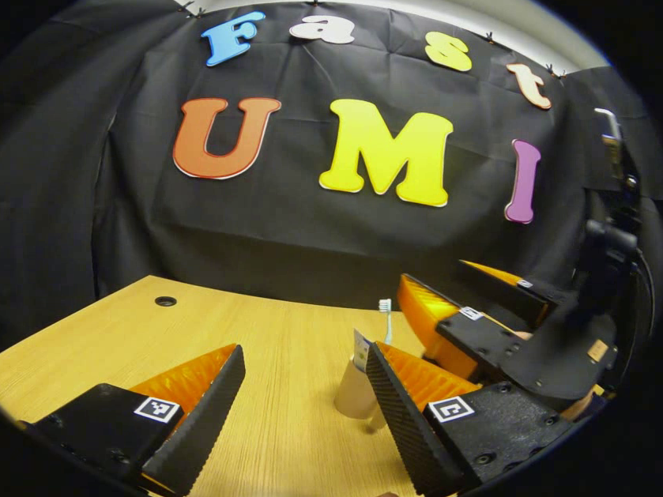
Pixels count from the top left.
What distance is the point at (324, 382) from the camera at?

31.2 centimeters

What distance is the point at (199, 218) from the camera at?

54.3 centimeters

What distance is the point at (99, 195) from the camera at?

44.5 centimeters

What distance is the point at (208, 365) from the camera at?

10.8 centimeters

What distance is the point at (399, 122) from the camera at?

57.8 centimeters

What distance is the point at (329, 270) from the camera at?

60.5 centimeters

